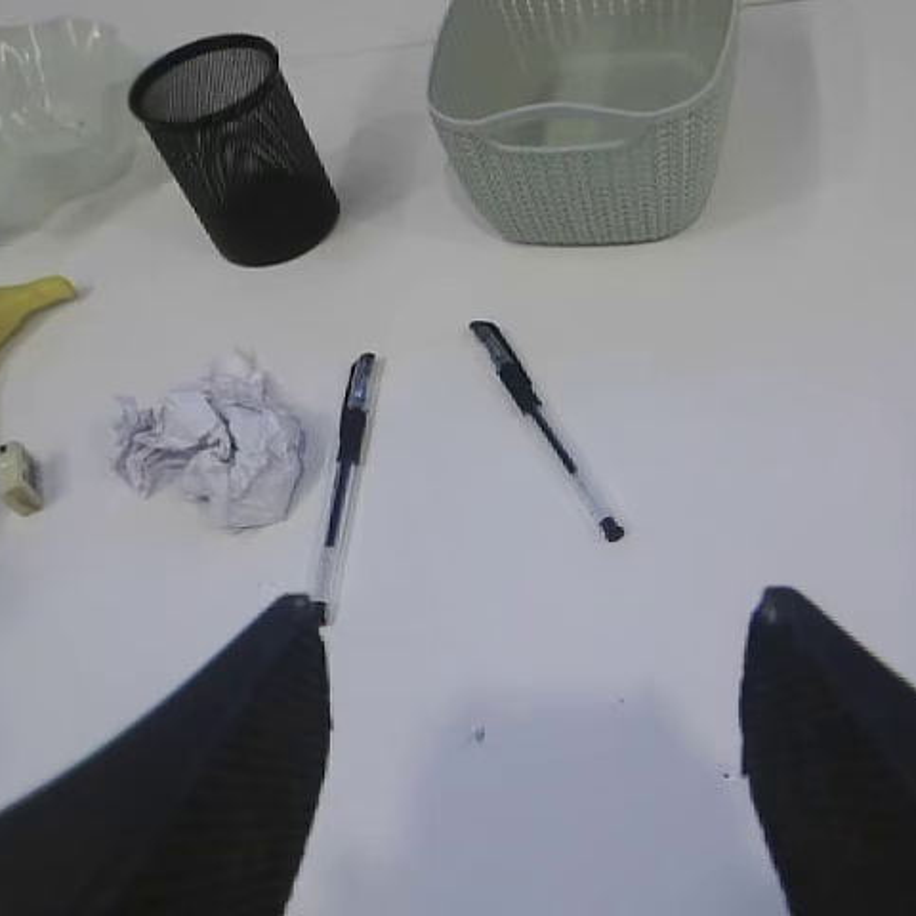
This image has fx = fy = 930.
Which border of the image, right or left, is farther from the paper near column 220, row 439?
Answer:
right
Where would the paper near column 220, row 439 land, top or bottom, once the image is given a quarter-turn clockwise?
Answer:
top
